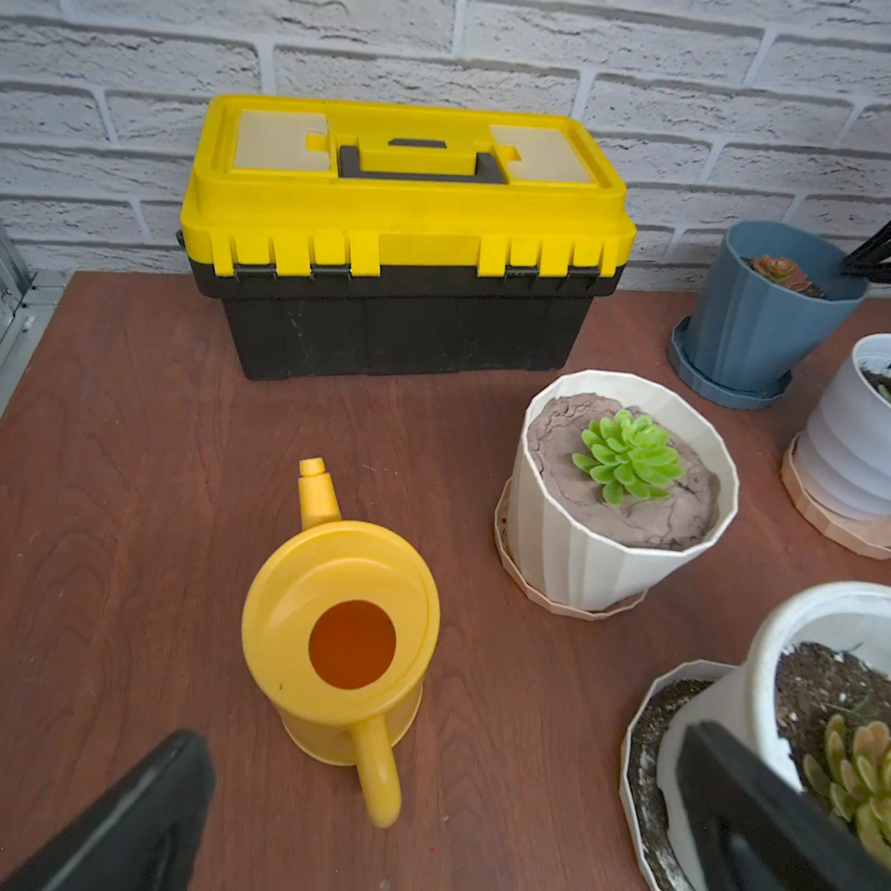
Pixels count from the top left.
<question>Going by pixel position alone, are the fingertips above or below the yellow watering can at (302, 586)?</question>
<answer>Below.</answer>
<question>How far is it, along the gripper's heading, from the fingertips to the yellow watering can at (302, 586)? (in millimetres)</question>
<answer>133 mm.</answer>
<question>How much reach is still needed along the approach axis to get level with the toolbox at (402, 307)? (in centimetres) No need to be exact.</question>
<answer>39 cm.</answer>
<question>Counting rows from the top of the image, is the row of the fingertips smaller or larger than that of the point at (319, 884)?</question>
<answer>Smaller.</answer>
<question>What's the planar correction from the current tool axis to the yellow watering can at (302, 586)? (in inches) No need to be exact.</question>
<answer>3 in to the left, 3 in down.</answer>
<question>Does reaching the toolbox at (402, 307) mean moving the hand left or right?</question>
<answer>Left.</answer>
